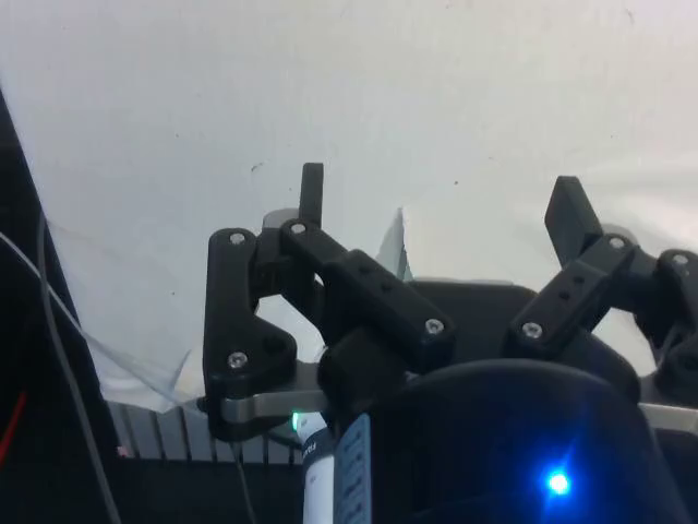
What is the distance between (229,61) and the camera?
58.2 cm

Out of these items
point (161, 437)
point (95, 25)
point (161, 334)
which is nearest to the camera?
point (95, 25)

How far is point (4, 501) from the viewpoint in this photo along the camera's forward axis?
1168 mm

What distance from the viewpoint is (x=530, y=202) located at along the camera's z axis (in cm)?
66.7

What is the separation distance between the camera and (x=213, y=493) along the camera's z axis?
44.71 inches

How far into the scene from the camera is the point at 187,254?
29.61 inches

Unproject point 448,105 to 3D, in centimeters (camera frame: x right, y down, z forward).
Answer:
(8.7, -15.1, 59.6)

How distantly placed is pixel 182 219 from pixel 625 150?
449 mm

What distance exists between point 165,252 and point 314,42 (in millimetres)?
312

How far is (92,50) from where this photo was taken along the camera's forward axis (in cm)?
58.2

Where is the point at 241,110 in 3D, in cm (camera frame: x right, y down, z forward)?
(-10.1, -15.1, 61.6)

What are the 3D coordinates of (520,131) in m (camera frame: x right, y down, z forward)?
(0.155, -0.130, 0.610)

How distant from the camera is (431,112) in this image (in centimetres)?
60.3

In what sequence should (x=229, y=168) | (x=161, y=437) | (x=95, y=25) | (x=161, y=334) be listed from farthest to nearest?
(x=161, y=437), (x=161, y=334), (x=229, y=168), (x=95, y=25)

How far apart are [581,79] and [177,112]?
14.30 inches

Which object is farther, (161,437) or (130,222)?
(161,437)

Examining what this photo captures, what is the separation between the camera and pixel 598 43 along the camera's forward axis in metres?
0.548

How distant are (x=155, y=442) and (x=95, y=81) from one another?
630mm

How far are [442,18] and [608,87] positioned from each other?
0.518 ft

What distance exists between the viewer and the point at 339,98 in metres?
0.600

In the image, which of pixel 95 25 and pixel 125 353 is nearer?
pixel 95 25

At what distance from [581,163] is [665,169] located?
0.078m
